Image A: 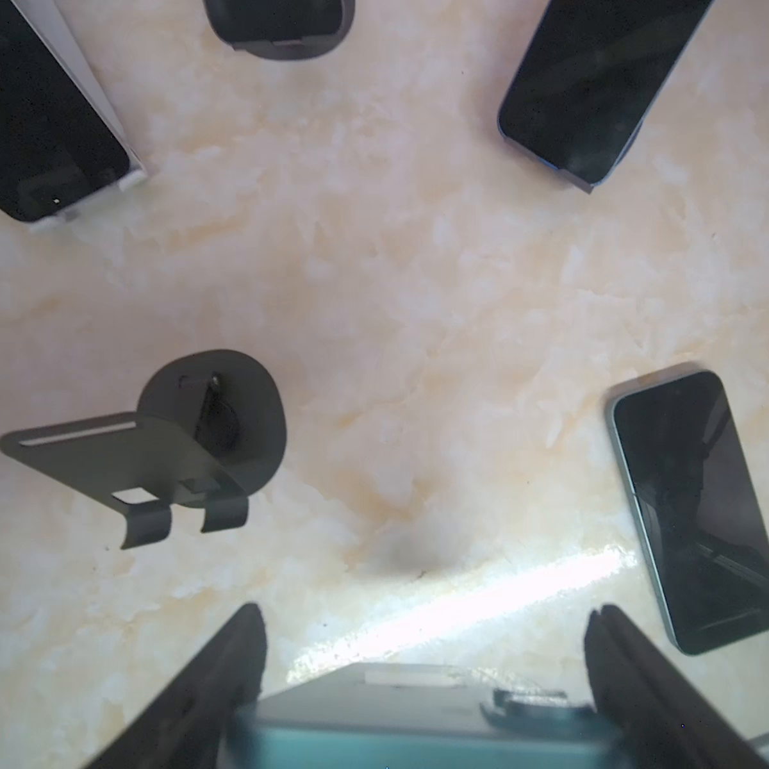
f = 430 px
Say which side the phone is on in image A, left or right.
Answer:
right
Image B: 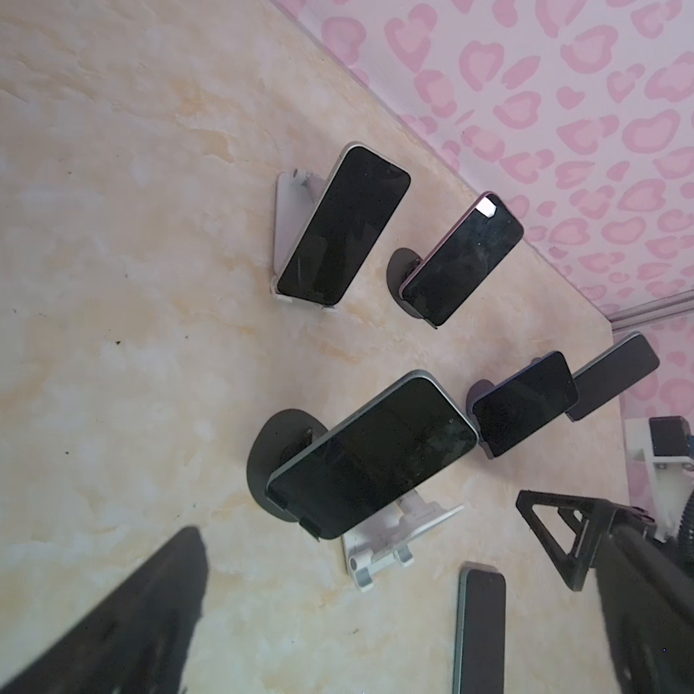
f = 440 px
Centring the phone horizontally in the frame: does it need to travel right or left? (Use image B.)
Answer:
left
